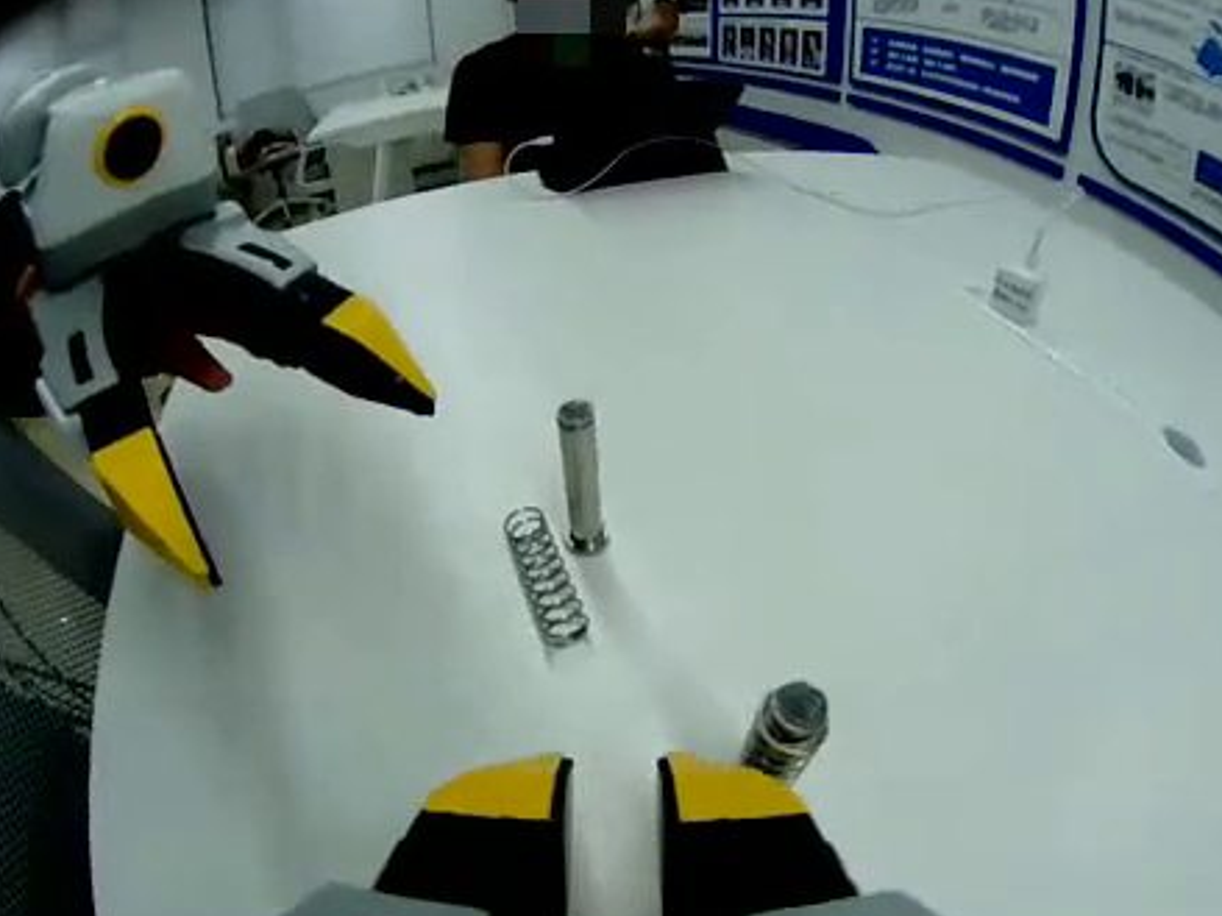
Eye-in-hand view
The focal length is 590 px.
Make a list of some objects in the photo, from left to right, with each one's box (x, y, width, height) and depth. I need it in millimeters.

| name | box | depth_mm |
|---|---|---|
| white table | [312, 86, 136, 117] | 1551 |
| metal spring | [504, 507, 86, 142] | 190 |
| metal cylinder | [557, 401, 50, 153] | 172 |
| metal cylinder | [740, 682, 90, 100] | 103 |
| white power adapter | [991, 192, 92, 137] | 338 |

